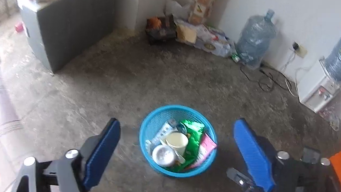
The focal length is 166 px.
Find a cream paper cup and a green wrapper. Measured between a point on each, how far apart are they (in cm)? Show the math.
Cream paper cup: pixel (177, 141), depth ≈ 50.4 cm
Green wrapper: pixel (193, 135), depth ≈ 55.2 cm
Difference across the image ≈ 5.7 cm
Depth difference = 55.2 - 50.4 = 4.8 cm
Total distance = sqrt(difference across the image^2 + depth difference^2) = sqrt(5.7^2 + 4.8^2) = 7.5 cm
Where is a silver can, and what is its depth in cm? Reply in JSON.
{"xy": [164, 155], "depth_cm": 42.0}
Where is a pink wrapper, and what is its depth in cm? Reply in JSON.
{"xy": [206, 146], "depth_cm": 51.7}
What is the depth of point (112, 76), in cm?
87.4
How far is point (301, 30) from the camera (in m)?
1.073
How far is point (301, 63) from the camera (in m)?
1.216
